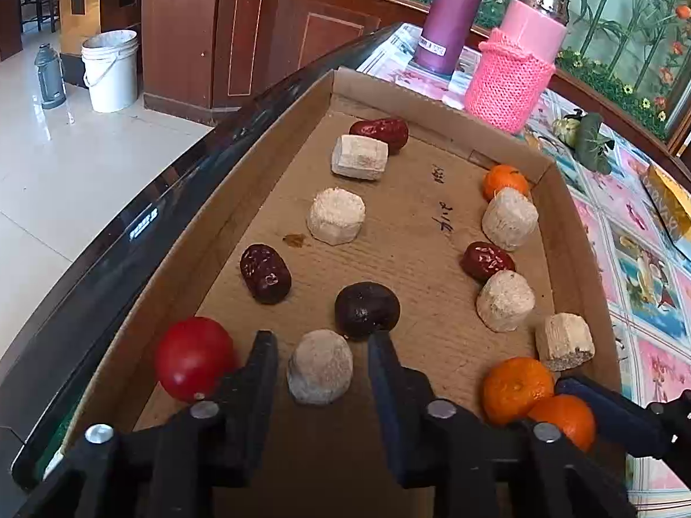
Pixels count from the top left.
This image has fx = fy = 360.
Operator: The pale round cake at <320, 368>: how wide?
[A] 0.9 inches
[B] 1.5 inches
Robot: A
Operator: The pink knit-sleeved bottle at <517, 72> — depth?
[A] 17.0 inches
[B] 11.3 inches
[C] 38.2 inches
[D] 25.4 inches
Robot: B
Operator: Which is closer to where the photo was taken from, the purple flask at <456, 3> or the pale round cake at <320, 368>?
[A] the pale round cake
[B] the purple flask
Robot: A
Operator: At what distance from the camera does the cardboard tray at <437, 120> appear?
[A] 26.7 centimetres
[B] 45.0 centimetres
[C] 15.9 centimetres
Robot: A
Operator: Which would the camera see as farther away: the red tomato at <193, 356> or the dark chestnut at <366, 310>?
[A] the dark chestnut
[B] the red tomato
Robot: A
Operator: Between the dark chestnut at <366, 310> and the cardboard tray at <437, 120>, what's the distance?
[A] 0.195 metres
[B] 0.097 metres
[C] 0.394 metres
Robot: A
